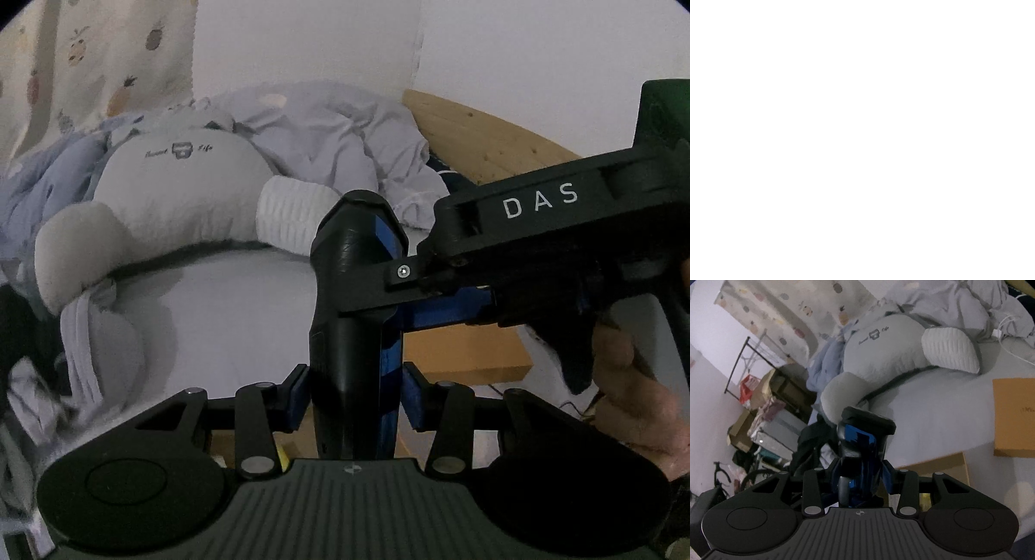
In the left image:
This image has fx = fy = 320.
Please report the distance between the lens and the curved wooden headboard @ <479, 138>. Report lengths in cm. The curved wooden headboard @ <479, 138> sits about 109.0 cm away.
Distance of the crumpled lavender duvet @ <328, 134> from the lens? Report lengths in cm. Its depth is about 91.4 cm.
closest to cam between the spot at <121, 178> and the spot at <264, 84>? The spot at <121, 178> is closer.
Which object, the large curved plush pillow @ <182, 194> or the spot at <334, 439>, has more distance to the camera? The large curved plush pillow @ <182, 194> is more distant.
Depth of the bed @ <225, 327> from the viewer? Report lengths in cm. Somewhere near 55.6 cm.
